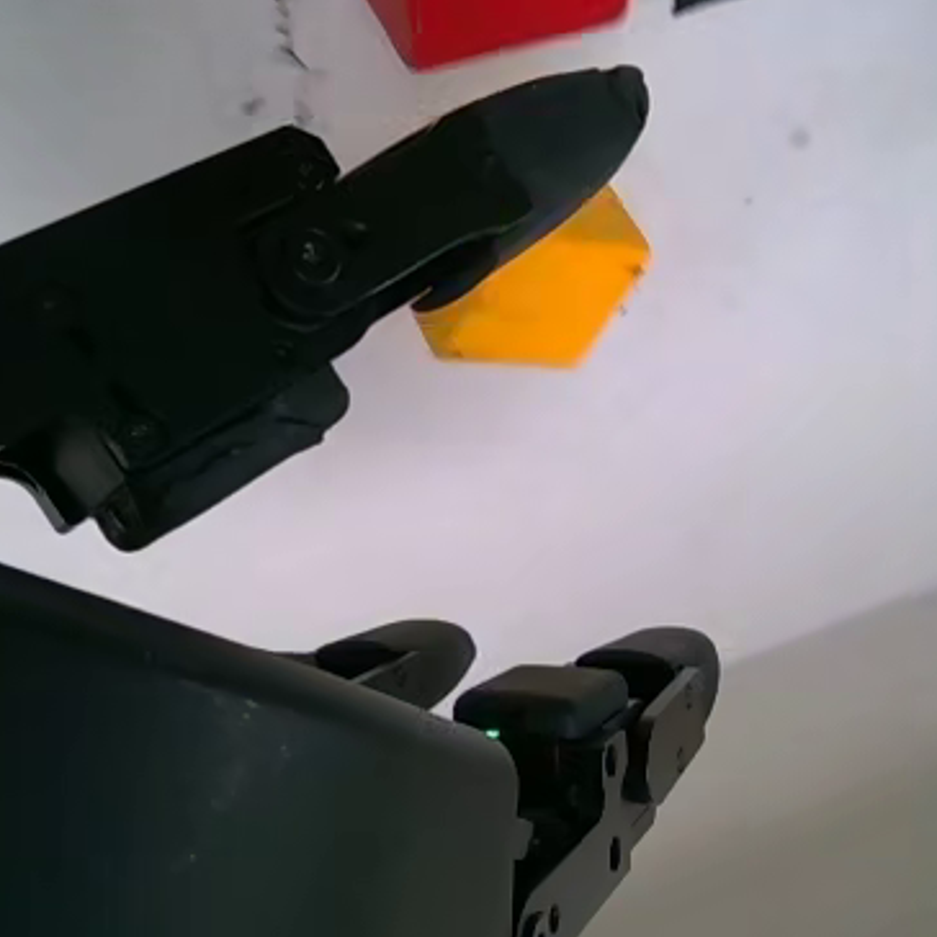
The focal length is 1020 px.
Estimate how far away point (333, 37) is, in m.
0.25
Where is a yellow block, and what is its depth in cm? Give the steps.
Position in the image: (539, 312)
Endpoints: (466, 360), (644, 241)
Span in the image = sqrt((644 - 466)^2 + (360 - 241)^2) = 214 px
True span ≈ 6.0 cm
Depth = focal length * true span / span in the image = 1020 * 6.0 / 214 = 28.6 cm
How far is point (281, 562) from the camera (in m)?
0.45
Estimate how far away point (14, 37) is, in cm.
22.3
